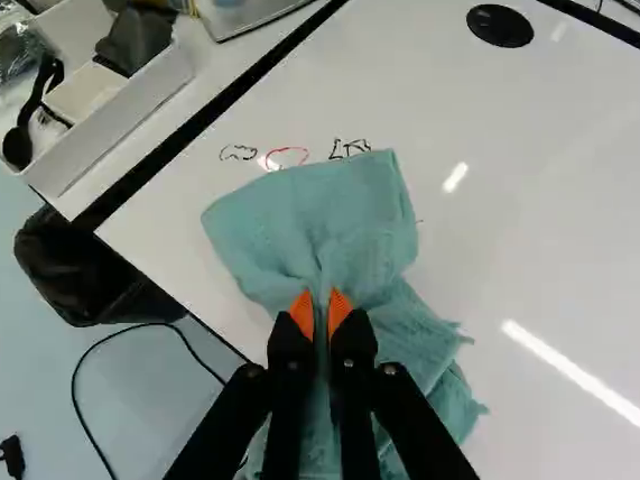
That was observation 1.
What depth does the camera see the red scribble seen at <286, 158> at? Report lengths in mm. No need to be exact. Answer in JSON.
{"value_mm": 276}

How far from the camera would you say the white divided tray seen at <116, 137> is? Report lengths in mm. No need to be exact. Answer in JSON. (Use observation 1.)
{"value_mm": 337}

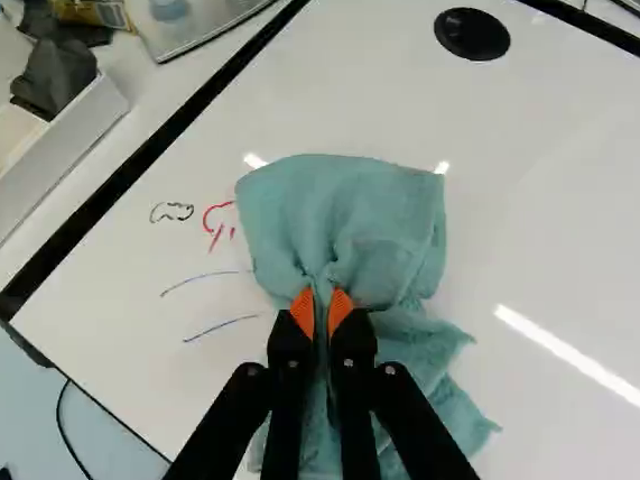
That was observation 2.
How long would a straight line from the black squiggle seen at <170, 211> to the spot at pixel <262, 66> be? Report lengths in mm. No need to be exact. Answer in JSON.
{"value_mm": 186}

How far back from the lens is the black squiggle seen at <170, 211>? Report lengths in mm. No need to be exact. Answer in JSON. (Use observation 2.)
{"value_mm": 236}

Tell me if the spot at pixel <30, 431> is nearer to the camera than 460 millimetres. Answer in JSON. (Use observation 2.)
{"value": false}

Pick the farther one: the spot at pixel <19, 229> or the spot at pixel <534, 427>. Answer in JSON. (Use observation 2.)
{"value": "spot at pixel <19, 229>"}

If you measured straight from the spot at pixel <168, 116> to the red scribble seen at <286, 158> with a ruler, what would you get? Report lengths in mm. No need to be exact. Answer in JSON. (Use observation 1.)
{"value_mm": 206}

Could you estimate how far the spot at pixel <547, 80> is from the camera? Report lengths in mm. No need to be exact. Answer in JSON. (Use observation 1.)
{"value_mm": 326}

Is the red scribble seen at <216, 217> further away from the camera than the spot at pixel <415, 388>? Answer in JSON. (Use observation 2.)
{"value": true}

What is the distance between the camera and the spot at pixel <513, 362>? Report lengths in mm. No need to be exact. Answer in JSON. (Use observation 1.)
{"value_mm": 203}

